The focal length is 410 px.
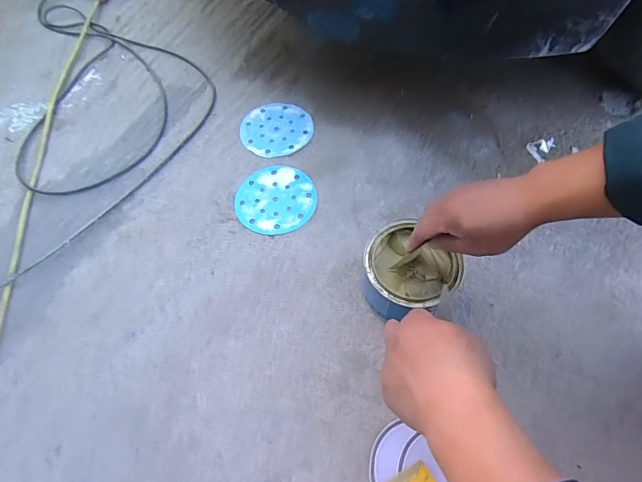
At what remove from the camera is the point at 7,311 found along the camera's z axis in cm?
63.9

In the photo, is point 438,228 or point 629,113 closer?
point 438,228

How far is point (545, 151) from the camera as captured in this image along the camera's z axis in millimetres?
749

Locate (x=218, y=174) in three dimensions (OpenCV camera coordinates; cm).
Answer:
(-19.4, -12.5, 76.7)

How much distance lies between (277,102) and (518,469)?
0.769m

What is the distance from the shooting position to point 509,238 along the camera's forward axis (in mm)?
415

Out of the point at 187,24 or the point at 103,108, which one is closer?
the point at 103,108

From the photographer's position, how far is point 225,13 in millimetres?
1033

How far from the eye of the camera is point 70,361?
603 millimetres

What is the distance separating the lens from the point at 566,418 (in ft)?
1.714

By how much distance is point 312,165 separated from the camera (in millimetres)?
765

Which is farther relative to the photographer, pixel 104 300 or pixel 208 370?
pixel 104 300

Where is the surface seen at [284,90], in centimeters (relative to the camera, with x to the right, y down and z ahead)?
(-7.9, -32.0, 86.1)

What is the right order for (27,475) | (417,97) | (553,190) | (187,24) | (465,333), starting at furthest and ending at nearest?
(187,24) > (417,97) > (27,475) > (553,190) > (465,333)

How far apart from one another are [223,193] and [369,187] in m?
0.266

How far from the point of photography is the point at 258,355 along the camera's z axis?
0.588 m

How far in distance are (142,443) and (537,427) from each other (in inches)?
20.26

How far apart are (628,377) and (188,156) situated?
31.41 inches

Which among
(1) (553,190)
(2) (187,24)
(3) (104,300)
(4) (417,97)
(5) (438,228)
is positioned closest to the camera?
(1) (553,190)

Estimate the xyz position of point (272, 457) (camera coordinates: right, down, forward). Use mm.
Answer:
(-63, 282, 527)

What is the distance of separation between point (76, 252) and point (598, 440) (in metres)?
0.821

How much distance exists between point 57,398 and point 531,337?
68.5cm

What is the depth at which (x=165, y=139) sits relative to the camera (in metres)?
0.815
